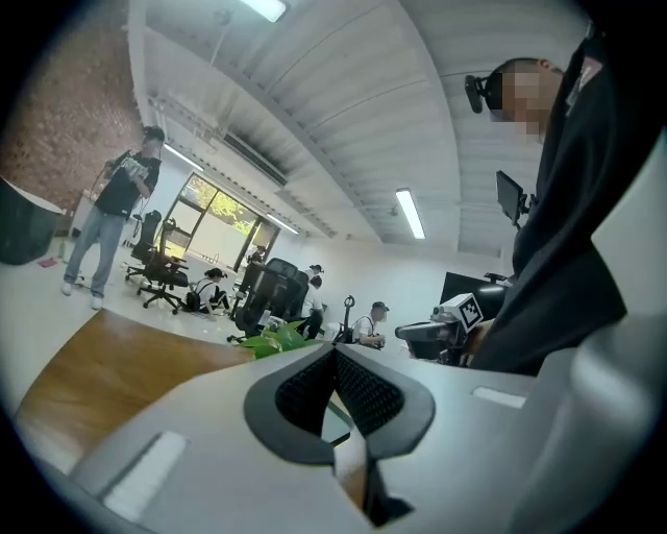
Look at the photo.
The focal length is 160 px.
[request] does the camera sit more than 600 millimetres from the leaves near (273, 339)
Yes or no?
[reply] no
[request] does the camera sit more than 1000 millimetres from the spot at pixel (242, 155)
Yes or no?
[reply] yes
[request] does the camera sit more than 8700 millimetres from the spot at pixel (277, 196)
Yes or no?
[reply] no
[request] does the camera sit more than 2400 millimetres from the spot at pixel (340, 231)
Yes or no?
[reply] yes
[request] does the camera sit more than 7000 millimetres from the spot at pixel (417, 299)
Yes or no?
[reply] no
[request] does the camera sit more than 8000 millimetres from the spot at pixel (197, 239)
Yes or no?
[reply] no
